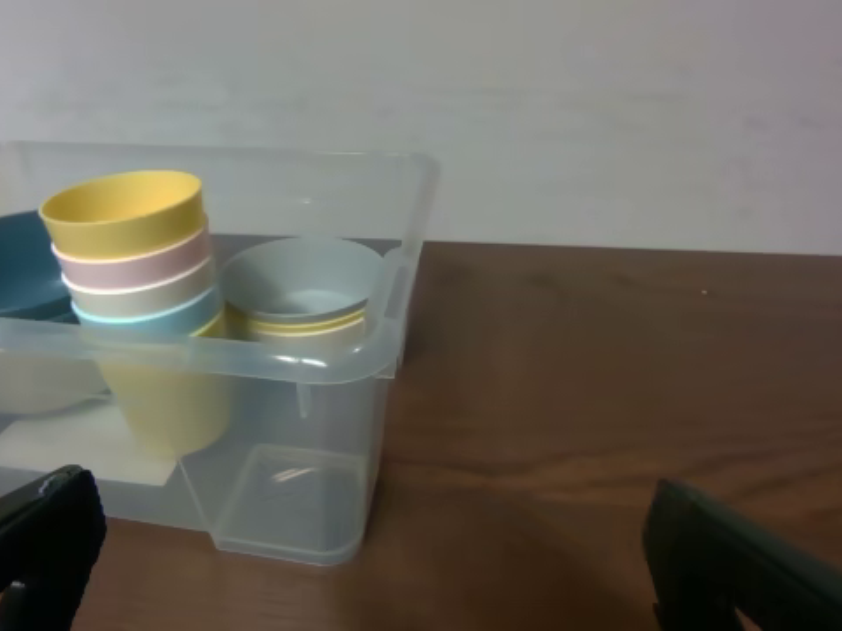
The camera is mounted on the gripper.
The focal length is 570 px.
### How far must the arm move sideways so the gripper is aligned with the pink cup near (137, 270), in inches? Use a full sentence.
Measured sideways from the fingers, the position of the pink cup near (137, 270) is 4.0 in to the left.

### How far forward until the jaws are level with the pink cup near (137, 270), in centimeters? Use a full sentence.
The forward offset of the pink cup near (137, 270) from the gripper's fingertips along the gripper's axis is 16.6 cm.

